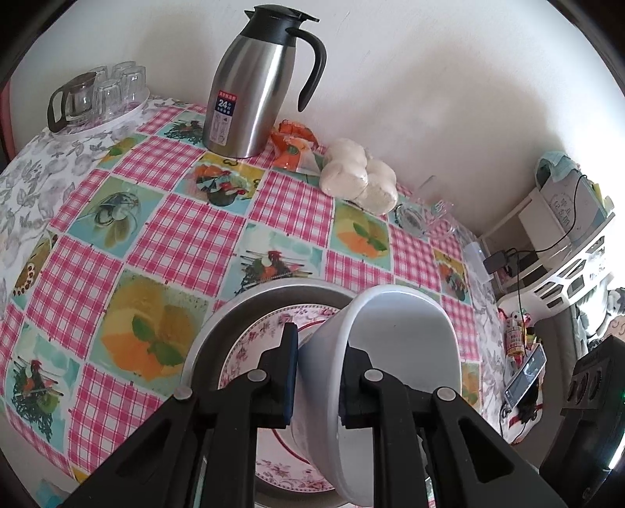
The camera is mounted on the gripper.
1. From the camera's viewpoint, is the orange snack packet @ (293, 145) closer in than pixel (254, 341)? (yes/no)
no
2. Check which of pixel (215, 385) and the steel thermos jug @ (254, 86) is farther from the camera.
steel thermos jug @ (254, 86)
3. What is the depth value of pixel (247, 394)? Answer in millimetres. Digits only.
68
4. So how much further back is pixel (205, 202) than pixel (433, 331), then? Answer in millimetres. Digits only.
169
